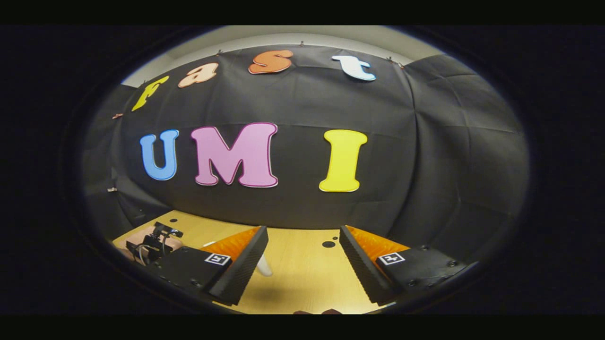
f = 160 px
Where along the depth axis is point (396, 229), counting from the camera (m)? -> 0.697 m
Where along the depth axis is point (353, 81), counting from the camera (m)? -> 0.509 m
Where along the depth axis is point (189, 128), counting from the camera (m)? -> 0.474 m
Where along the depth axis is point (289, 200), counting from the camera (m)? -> 0.618 m
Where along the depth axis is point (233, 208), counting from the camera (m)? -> 0.612 m
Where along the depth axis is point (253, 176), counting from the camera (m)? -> 0.567 m
